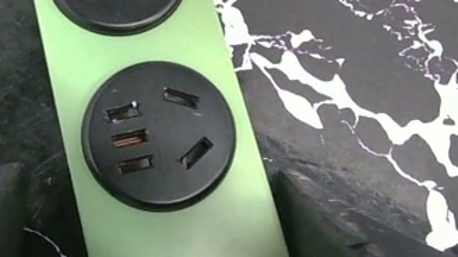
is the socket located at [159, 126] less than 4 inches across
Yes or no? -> Yes.
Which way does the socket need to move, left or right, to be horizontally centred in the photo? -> right
